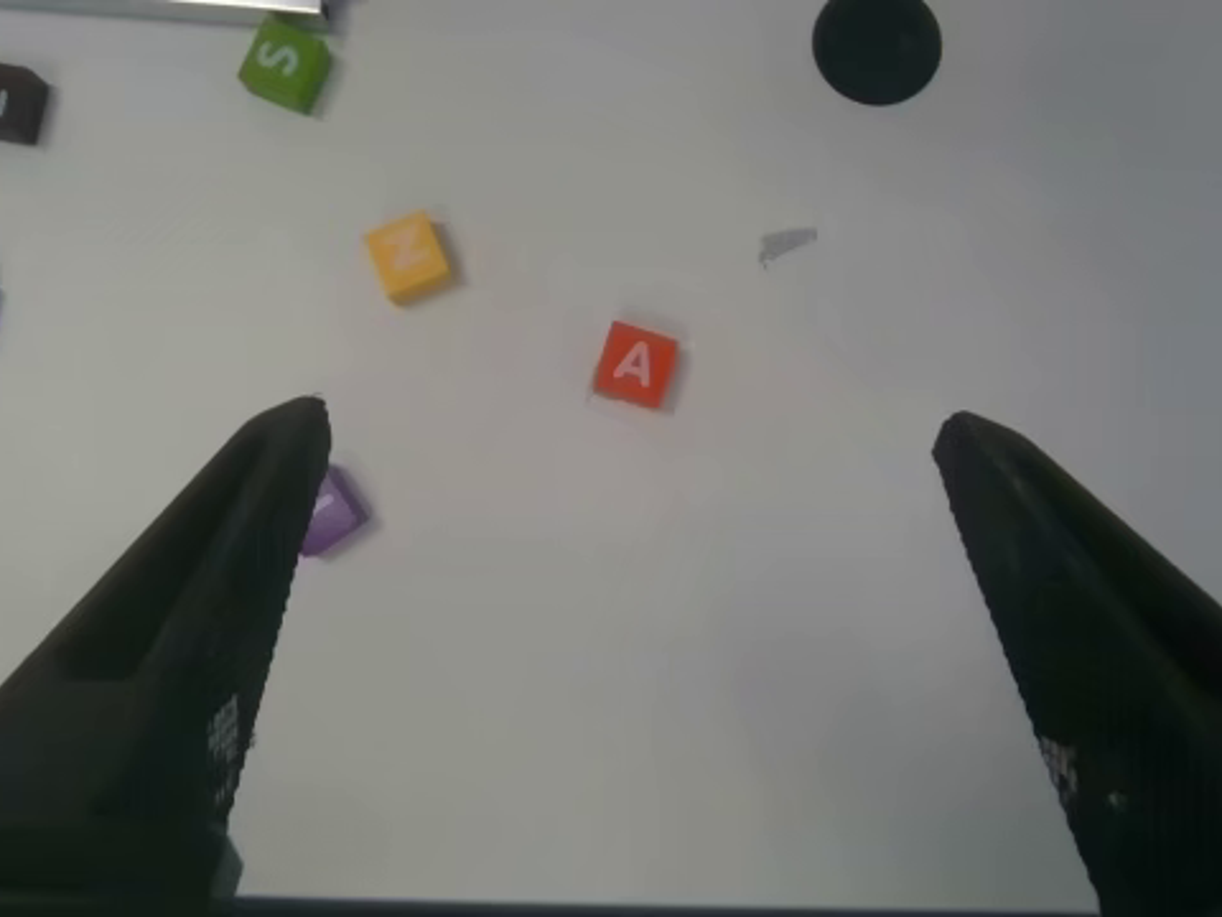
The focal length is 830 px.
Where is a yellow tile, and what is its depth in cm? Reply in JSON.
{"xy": [406, 250], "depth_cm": 35.1}
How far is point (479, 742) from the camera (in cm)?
35.2
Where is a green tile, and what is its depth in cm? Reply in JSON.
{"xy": [286, 62], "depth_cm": 35.6}
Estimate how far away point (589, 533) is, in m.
0.359
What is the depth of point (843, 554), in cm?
35.8
